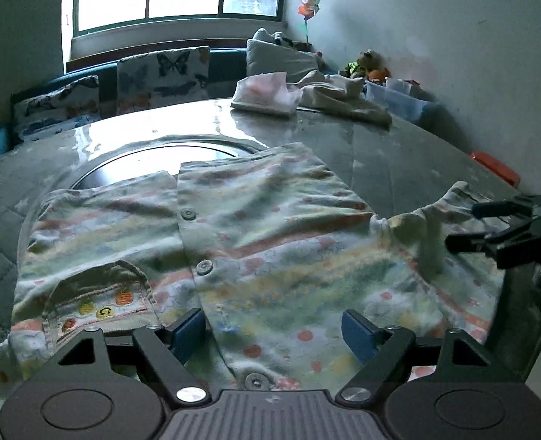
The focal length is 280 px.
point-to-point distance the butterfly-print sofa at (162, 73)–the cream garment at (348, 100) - 1419 mm
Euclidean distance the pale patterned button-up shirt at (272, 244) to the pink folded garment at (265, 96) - 380 mm
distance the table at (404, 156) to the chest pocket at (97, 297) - 455 mm
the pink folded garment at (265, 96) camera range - 502 mm
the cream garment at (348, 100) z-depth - 591 mm
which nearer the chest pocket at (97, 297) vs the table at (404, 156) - the chest pocket
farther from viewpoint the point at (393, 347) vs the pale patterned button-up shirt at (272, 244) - the pale patterned button-up shirt at (272, 244)
